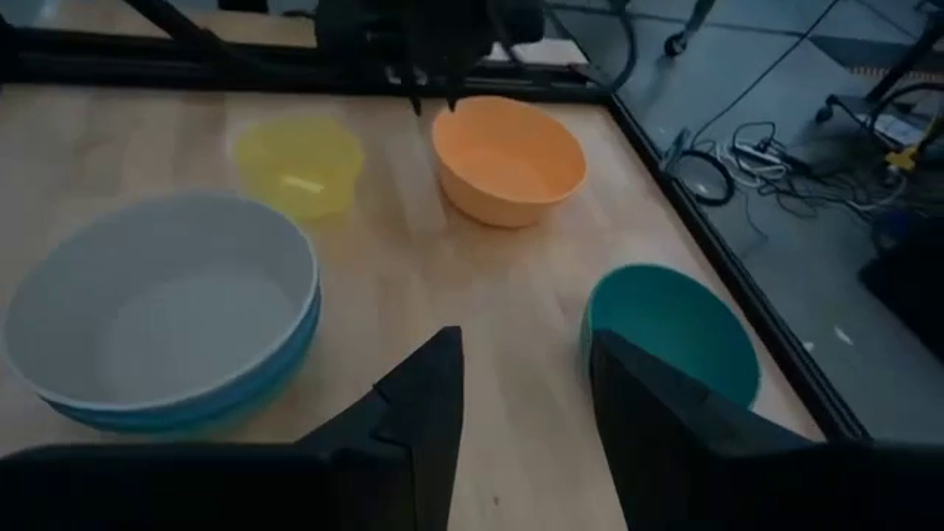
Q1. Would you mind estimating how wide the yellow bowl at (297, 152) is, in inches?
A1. Close to 4.8 in.

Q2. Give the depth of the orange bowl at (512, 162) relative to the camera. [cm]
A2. It's 59.0 cm away.

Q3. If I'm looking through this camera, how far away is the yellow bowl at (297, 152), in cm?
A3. The depth is 51.4 cm.

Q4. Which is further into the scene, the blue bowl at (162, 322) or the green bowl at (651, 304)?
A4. The green bowl is further.

